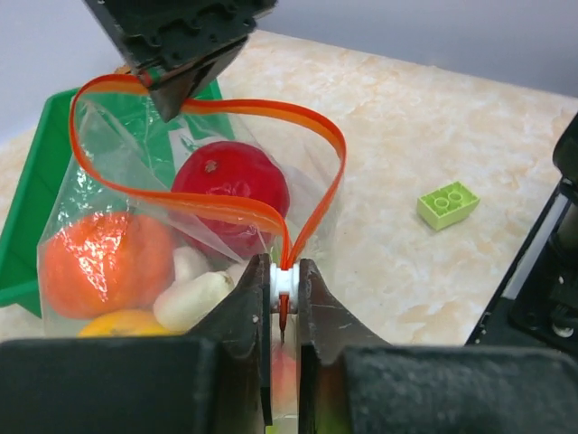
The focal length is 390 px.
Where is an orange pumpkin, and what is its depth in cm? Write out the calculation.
Position in the image: (107, 266)
Edge pixels: (40, 278), (174, 247)
Size in the image = sqrt((174 - 40)^2 + (278 - 247)^2) = 138 px
Actual size: about 7.7 cm
Depth = focal length * actual size / size in the image = 390 * 7.7 / 138 = 21.8 cm
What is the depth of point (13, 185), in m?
0.54
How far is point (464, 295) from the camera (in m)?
0.33
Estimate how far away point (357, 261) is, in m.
0.37
